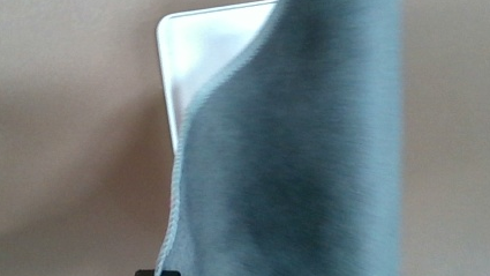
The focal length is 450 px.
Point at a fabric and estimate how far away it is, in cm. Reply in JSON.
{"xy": [281, 243], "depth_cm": 22.5}
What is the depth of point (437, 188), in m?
0.392
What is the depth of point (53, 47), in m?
0.247
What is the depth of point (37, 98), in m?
0.249
